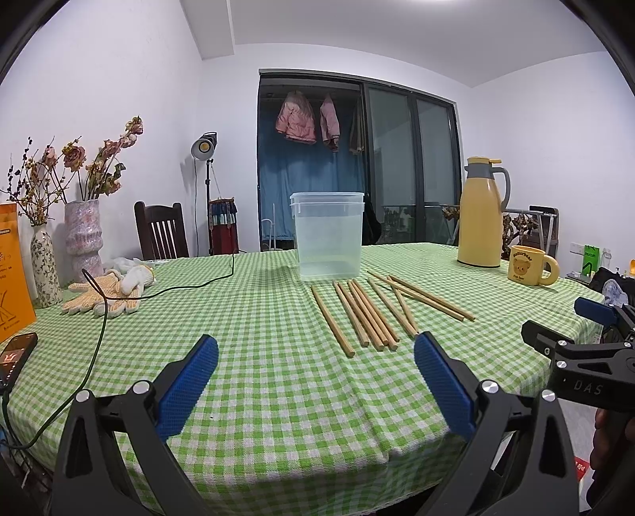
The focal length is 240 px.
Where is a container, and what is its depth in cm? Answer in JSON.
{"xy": [327, 219], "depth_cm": 47.3}
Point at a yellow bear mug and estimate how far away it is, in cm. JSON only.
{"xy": [521, 255], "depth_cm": 39.5}
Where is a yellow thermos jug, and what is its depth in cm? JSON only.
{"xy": [481, 206], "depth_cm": 53.0}
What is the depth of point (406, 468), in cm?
11.3
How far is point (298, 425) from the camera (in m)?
0.144
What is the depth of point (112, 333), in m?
0.249
